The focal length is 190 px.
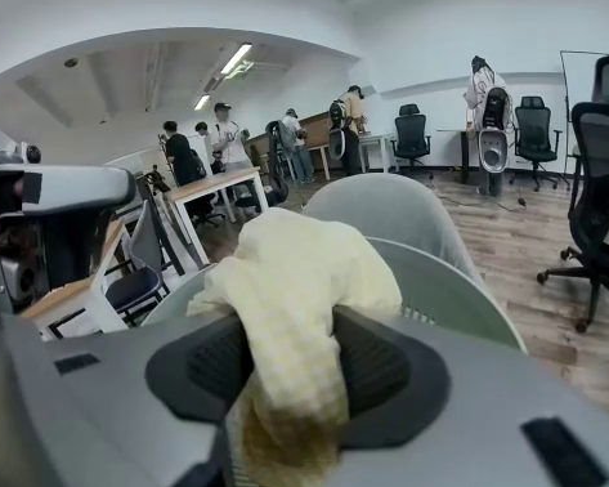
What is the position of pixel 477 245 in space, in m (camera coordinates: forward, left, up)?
(1.128, -1.216, -0.054)

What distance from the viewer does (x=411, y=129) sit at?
2475 millimetres

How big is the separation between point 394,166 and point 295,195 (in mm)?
1817

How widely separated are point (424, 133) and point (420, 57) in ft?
3.824

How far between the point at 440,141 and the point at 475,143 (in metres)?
0.544

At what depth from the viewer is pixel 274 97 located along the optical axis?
385.8cm

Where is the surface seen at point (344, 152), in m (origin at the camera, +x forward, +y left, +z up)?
(2.483, -0.563, 1.251)

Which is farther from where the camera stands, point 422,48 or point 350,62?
point 350,62

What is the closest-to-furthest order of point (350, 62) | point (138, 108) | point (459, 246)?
point (459, 246) < point (350, 62) < point (138, 108)

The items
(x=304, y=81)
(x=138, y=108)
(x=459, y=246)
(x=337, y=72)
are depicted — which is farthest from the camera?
(x=138, y=108)

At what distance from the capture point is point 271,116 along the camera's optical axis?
424.8 centimetres

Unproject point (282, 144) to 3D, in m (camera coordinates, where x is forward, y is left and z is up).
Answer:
(1.844, 0.229, 1.017)

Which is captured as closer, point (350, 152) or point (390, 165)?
point (350, 152)

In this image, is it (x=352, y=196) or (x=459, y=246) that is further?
(x=352, y=196)

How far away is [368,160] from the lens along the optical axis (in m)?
3.342

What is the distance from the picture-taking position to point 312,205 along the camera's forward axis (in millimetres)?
383

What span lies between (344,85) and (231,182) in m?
2.990

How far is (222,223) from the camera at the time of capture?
2.848 metres

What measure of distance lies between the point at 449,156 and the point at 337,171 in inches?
85.36

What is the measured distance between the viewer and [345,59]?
7.292ft

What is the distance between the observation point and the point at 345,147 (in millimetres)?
2437

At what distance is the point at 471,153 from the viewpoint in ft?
7.030

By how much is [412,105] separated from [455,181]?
4.470 ft
